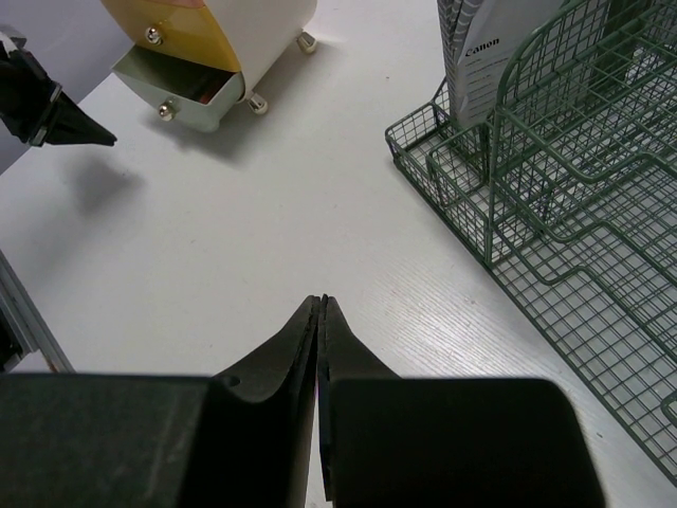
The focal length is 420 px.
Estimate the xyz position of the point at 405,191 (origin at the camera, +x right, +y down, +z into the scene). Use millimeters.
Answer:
(74, -77, 462)

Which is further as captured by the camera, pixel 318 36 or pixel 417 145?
pixel 318 36

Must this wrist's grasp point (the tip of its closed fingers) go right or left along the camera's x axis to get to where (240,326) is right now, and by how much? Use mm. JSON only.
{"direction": "left", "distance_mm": 99}

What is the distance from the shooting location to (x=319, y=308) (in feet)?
0.435

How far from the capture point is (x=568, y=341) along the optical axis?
34.7 centimetres

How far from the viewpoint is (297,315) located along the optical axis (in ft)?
0.397

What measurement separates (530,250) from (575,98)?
0.560 feet

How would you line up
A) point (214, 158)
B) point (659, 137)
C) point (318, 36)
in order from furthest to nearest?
point (318, 36)
point (214, 158)
point (659, 137)

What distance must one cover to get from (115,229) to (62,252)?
8.9cm

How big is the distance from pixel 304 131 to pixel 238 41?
0.132 m

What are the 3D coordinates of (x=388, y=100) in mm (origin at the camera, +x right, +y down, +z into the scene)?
(64, -205, 530)

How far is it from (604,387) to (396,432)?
368 mm

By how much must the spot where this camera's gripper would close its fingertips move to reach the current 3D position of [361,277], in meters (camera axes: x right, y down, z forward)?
(0.029, 0.002, 0.281)

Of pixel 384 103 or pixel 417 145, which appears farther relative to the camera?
pixel 384 103

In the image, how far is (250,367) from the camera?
0.084 m

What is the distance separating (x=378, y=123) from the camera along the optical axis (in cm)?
51.7

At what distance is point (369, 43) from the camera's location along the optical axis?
586 mm

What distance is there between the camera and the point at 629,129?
0.417 m

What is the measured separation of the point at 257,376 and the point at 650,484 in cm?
34.9

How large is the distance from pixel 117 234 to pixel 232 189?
0.176 meters

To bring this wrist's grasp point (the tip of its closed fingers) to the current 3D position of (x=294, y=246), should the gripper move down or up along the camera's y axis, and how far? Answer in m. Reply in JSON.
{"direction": "up", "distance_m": 0.033}

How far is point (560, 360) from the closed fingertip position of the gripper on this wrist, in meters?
0.281

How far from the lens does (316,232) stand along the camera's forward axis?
472mm

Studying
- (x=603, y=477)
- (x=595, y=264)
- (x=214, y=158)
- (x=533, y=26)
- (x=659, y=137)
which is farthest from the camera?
(x=214, y=158)

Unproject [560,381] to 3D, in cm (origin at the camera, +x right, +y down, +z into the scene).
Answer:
(18.2, 10.0, 33.8)

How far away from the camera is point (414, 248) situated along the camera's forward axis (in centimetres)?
42.8

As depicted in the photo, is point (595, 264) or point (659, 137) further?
point (659, 137)
